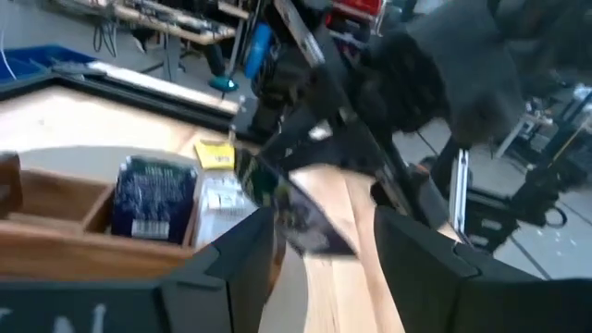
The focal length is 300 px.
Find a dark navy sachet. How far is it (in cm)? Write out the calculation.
Location: (153, 203)
Edges: (115, 194), (192, 205)
Apparent size = √((192 - 115)² + (205 - 194)²) = 78 px
Actual size ≈ 6.5 cm
Depth = focal length × actual size / apparent size = 300 × 6.5 / 78 = 25.0 cm
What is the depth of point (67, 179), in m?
0.265
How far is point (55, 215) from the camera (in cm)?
27.3
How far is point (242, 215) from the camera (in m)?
0.263
